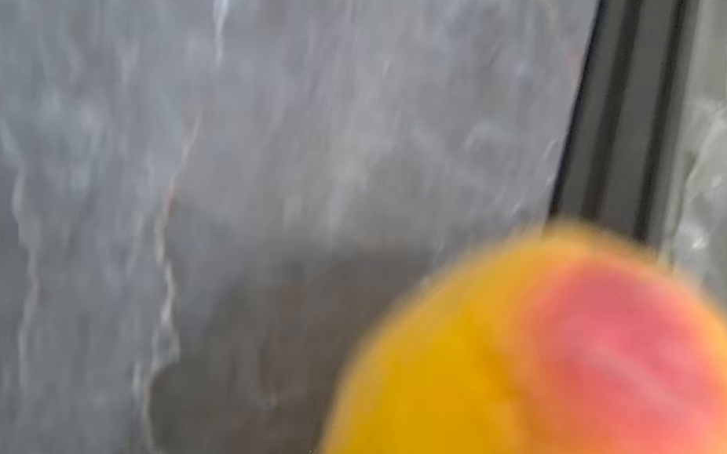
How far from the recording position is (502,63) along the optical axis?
0.507 ft

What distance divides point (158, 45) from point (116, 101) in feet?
0.04

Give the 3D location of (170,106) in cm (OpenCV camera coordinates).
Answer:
(-3.2, -1.9, 10.6)

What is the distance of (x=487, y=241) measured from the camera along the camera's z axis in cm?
14.1

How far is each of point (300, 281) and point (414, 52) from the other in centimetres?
6.2

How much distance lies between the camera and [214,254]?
105 millimetres

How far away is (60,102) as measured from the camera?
98 millimetres

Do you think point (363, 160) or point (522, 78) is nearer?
point (363, 160)

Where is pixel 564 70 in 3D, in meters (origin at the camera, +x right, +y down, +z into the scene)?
(0.066, -0.047, 0.170)

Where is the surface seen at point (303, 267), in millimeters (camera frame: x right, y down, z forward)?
(-11, 9, 114)

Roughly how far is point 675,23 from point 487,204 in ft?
0.46

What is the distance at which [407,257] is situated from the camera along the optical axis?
0.13 metres

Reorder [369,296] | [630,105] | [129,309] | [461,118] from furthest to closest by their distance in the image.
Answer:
[630,105] → [461,118] → [369,296] → [129,309]

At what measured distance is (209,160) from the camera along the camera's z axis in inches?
4.25

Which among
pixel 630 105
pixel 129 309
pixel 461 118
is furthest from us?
pixel 630 105

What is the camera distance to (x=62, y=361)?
91 mm

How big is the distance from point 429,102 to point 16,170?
0.274 ft

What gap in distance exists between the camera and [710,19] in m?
0.22

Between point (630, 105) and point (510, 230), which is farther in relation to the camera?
point (630, 105)

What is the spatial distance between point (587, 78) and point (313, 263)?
0.12 metres

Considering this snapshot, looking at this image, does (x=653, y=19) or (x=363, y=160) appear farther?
(x=653, y=19)

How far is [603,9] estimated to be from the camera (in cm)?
18.7
